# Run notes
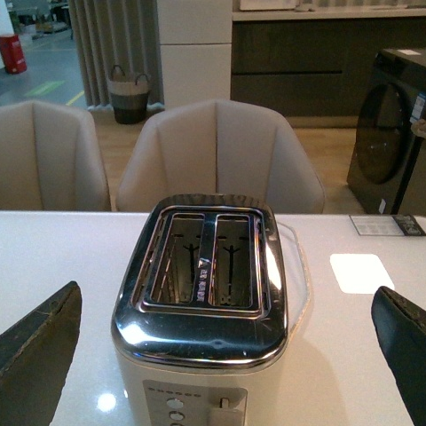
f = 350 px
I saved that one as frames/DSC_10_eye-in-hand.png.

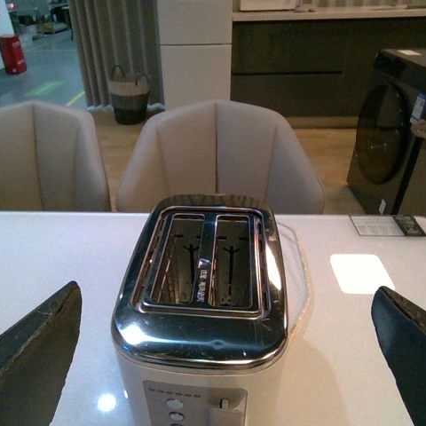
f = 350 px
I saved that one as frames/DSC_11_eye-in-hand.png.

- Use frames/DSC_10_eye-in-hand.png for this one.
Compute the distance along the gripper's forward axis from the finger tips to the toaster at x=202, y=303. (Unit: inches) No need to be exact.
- 6 inches
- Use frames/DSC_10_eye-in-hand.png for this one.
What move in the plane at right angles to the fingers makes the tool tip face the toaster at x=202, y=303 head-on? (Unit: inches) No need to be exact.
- Left: 0 inches, down: 6 inches
